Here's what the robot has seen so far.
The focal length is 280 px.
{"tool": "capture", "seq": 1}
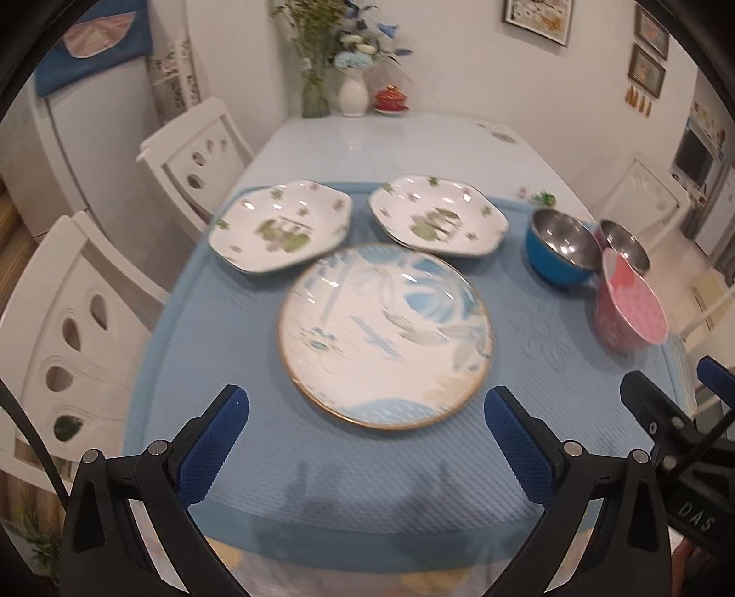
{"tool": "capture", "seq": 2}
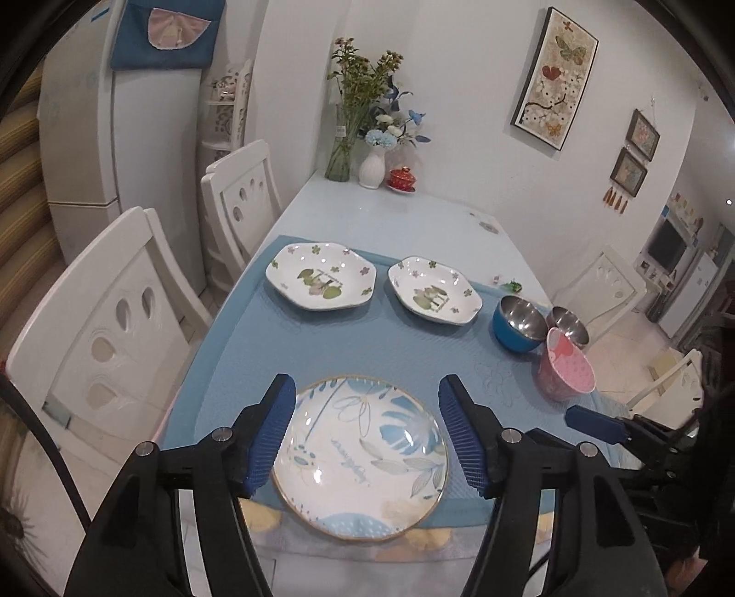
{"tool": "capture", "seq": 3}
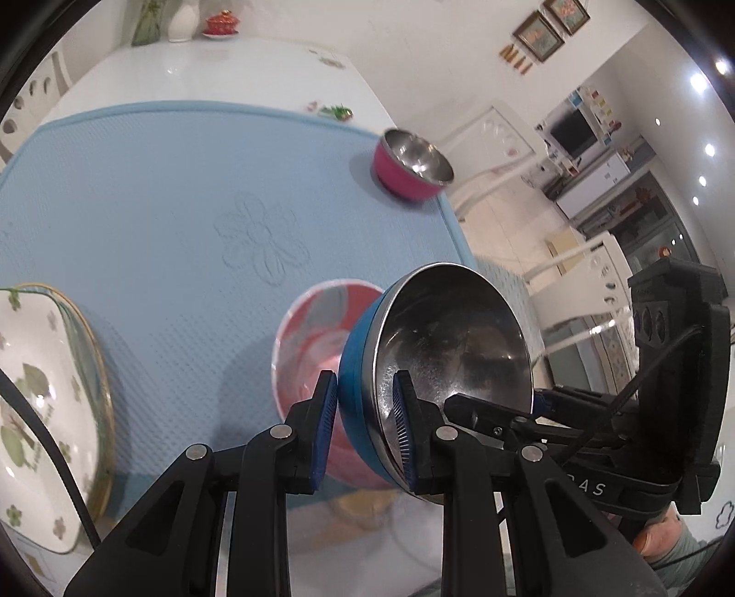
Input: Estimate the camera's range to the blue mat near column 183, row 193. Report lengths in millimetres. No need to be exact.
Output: 214mm
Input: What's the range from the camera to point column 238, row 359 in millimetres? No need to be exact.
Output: 184mm
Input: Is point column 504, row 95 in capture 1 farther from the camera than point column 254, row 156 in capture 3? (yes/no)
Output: Yes
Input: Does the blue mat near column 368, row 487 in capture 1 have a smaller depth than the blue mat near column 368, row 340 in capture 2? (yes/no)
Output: Yes
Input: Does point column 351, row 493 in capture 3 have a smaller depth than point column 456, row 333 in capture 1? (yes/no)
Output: Yes
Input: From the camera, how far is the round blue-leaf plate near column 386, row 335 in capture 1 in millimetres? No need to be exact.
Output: 257mm
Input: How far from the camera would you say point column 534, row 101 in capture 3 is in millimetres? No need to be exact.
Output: 884mm
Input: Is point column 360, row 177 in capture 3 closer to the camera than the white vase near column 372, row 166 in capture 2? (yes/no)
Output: Yes
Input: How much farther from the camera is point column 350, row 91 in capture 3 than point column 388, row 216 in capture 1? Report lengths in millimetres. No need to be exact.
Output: 149mm
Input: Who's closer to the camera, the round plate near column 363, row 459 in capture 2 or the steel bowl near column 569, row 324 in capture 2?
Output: The round plate
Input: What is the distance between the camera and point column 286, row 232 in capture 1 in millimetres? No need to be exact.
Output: 340mm
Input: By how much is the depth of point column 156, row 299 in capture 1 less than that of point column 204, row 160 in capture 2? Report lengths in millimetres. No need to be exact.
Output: 492mm
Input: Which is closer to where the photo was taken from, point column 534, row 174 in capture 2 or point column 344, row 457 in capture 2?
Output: Point column 344, row 457 in capture 2
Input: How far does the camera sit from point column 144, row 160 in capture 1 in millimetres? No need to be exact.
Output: 303mm
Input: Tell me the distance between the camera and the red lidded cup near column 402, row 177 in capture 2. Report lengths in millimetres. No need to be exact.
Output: 882mm
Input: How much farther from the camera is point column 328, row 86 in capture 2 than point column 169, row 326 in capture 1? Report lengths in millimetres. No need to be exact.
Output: 427mm
